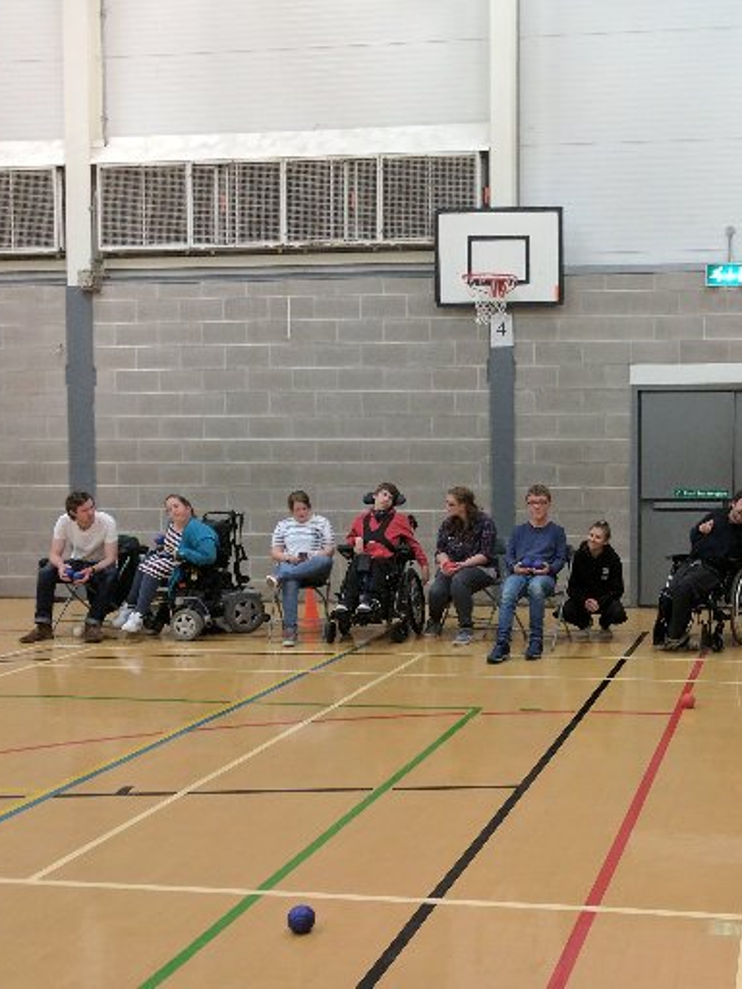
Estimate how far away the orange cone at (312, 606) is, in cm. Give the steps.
Opposite edges: (311, 588), (308, 625)
Real size ~ 30.5 cm
Size in the image = sqrt((311 - 308)**2 + (625 - 588)**2) = 37 px
Focal length ~ 1370 px
Depth = focal length * real size / size in the image = 1370 * 30.5 / 37 = 1129.3 cm
